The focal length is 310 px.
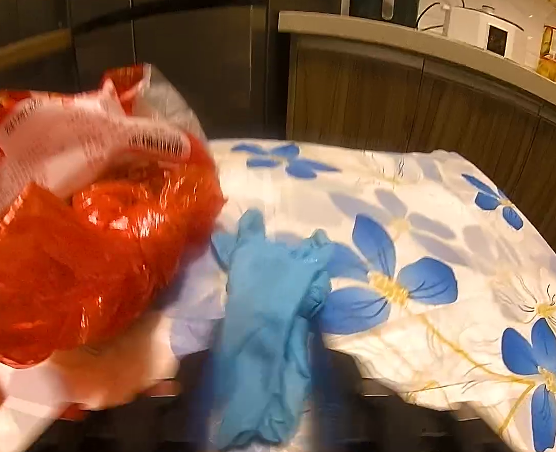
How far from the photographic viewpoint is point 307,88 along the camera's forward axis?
72.5 cm

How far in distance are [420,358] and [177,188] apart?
13.3cm

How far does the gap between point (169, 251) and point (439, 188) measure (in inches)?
10.67

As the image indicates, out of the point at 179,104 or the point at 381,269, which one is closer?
the point at 381,269

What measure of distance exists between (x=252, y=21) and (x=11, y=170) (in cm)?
60.9

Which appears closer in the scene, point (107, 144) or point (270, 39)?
point (107, 144)

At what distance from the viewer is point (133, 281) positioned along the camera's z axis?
9.8 cm

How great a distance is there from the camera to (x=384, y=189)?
26.1 cm

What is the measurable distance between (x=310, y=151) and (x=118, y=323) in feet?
0.875

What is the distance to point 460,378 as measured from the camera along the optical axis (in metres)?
0.110

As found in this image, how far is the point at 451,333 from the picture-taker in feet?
0.427

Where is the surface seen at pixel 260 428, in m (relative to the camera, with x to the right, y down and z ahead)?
(-0.005, 0.066, 0.088)

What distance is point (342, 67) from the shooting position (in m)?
0.659

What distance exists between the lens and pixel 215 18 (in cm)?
57.3

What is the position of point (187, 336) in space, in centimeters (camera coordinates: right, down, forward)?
(-3.8, 4.6, 12.3)

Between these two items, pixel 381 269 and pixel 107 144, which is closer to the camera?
pixel 107 144

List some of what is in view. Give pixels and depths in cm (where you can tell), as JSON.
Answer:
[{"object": "bench", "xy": [500, 276], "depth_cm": 18.3}, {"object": "crumpled blue glove", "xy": [264, 322], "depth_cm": 9.3}, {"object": "red mesh bag", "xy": [76, 245]}]

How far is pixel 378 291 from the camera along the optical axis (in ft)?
0.495
